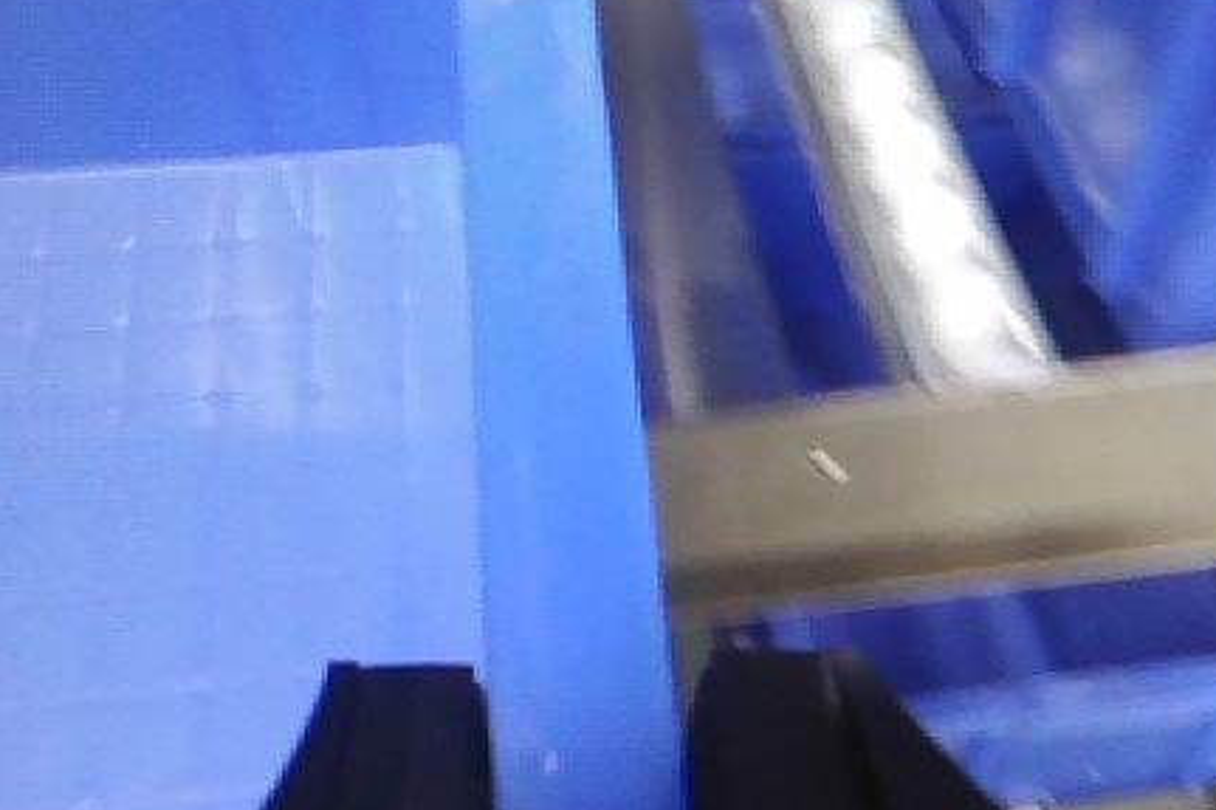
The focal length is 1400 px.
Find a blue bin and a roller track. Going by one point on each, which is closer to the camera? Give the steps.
Blue bin: at (49, 585), depth ~ 28.7 cm
Roller track: at (864, 105), depth ~ 45.7 cm
Depths: 28.7 < 45.7
Closer: blue bin
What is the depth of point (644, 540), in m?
0.120
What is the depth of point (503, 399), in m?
0.123
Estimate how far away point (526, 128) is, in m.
0.140
